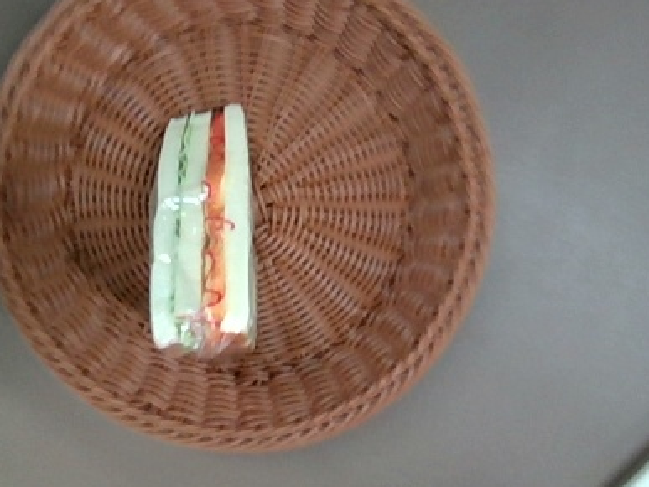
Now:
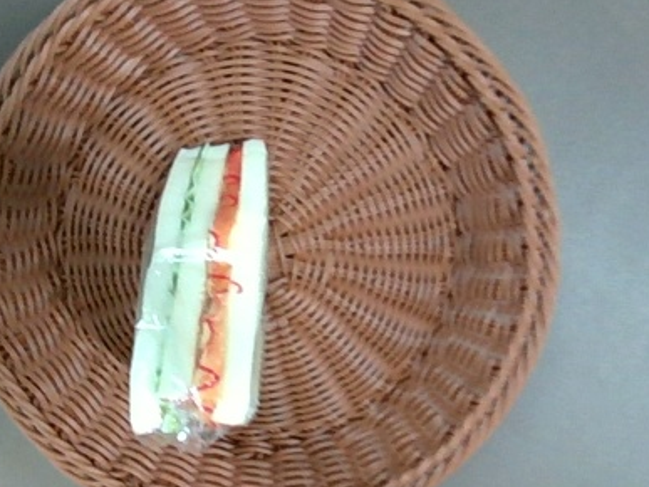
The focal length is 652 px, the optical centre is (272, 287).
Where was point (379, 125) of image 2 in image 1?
[335, 86]
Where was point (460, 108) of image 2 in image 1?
[399, 65]
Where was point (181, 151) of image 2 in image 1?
[171, 121]
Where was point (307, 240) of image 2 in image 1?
[283, 190]
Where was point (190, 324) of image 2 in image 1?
[194, 258]
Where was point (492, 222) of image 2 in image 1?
[436, 160]
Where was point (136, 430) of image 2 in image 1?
[159, 346]
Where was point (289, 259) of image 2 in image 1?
[268, 207]
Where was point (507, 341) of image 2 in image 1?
[457, 258]
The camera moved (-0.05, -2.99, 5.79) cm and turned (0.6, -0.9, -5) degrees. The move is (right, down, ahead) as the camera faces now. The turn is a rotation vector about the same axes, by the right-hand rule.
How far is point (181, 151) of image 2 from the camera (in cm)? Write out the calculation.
Match in image 1: (171, 121)
Lens distortion: small
Corrected for the turn = (171, 121) rotated by (-0.6, 0.9, 5) degrees = (196, 121)
Parallax in y = 121 - 151 = -30 px
Pixels from centre = 121 - 287 = -166 px
Depth = (focal length · move down - pixels from centre · move ahead) / parallax = (652 · (-2.99) - (-166) · 5.79) / (-30) = (-1949.48 - (-961.14)) / (-30) = -988.34 / (-30) = 32.9 cm
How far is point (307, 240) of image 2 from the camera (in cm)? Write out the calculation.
Match in image 1: (283, 190)
Lens distortion: small
Corrected for the turn = (283, 190) rotated by (-0.6, 0.9, 5) degrees = (301, 199)
Parallax in y = 199 - 240 = -41 px
Pixels from centre = 199 - 287 = -88 px
Depth = (focal length · move down - pixels from centre · move ahead) / parallax = (652 · (-2.99) - (-88) · 5.79) / (-41) = (-1949.48 - (-509.52)) / (-41) = -1439.96 / (-41) = 35.1 cm
